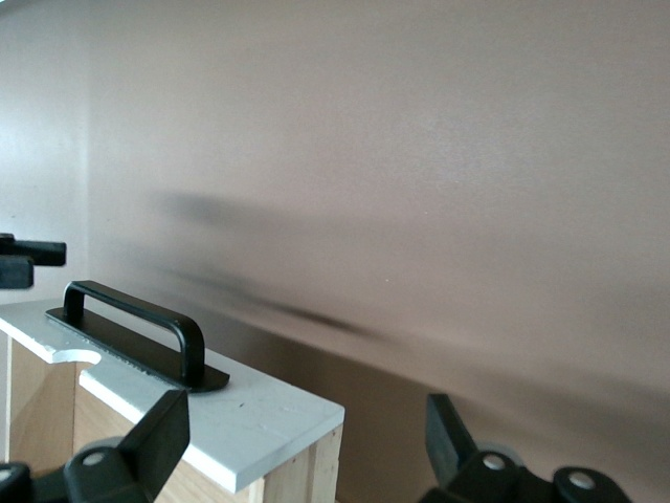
Q1. Given 90cm, is the point at (59, 434) nearer the camera than that? True or false?
A1. true

Q2. Measured from the camera, is the point at (395, 235) farther than the point at (95, 67)? True or false?
A2. false

Q3. Depth order question: does the point at (619, 281) come after the point at (352, 90) going away from the camera? True or false?
A3. false

Q4. What distance separates the point at (352, 90) from the point at (619, 281) (centimetres)? Leave out the unit.
A4. 22

